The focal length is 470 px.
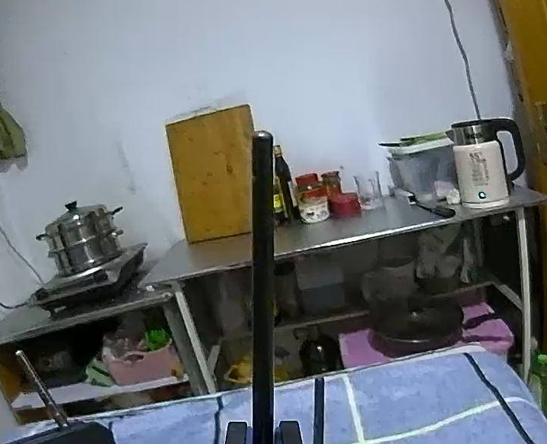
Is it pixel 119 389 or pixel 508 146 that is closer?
pixel 508 146

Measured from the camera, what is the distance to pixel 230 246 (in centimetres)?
146.8

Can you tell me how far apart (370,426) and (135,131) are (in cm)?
144.1

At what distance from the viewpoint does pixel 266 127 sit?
1.64 metres

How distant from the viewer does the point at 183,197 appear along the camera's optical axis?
1.66 meters

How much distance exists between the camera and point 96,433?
0.503ft

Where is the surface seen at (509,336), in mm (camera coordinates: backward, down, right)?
(-1286, 318, 729)

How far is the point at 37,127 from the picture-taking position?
1651 millimetres

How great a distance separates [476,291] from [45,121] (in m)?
1.70

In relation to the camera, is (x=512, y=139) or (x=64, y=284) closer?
(x=512, y=139)

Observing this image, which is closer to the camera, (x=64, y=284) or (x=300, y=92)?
(x=64, y=284)

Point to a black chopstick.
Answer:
(262,281)

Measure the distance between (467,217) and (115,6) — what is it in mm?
1404

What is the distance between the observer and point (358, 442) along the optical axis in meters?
0.45

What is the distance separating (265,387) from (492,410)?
0.44 m

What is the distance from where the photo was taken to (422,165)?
1.43 m

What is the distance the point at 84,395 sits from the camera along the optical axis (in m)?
1.33

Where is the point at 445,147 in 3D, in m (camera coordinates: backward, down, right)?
(-1.378, -0.246, 0.526)
